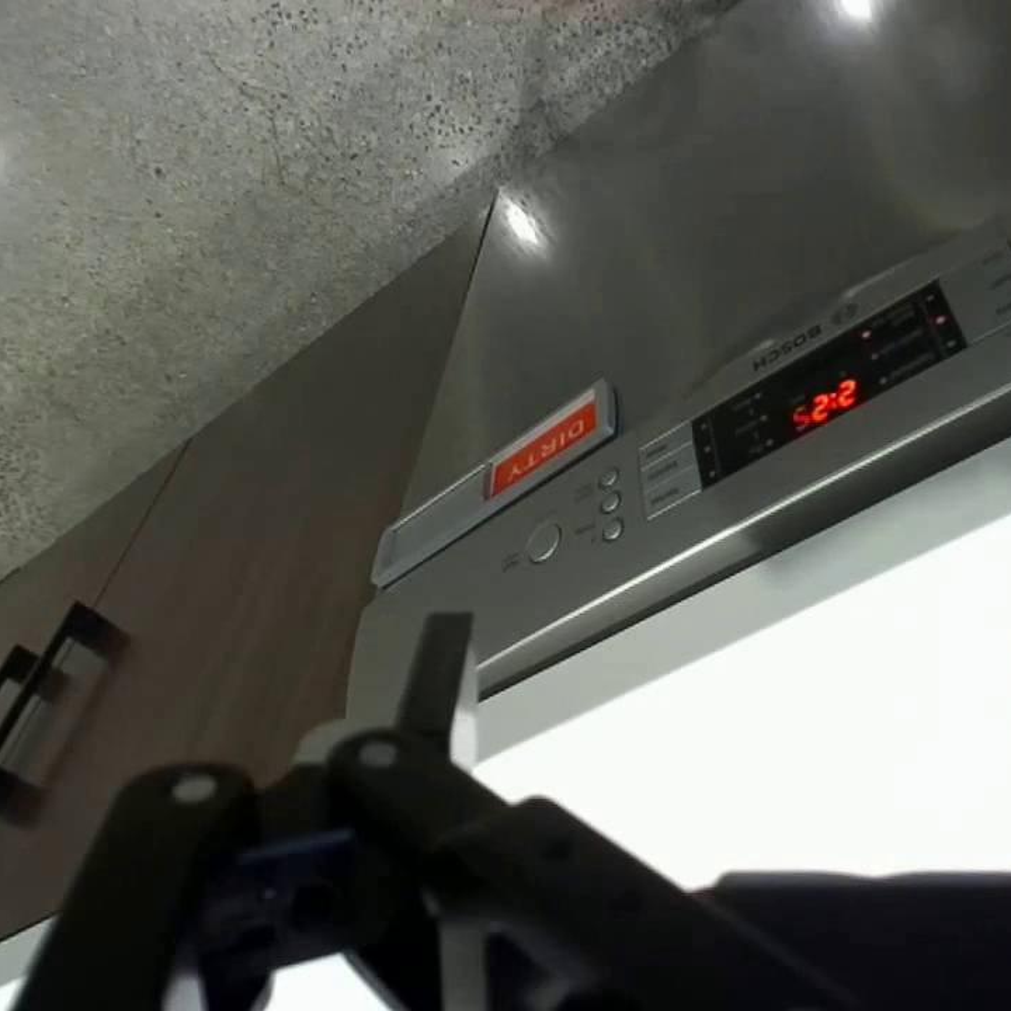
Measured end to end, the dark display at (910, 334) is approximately 12.0 centimeters.
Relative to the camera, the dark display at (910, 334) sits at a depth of 41.1 centimeters.
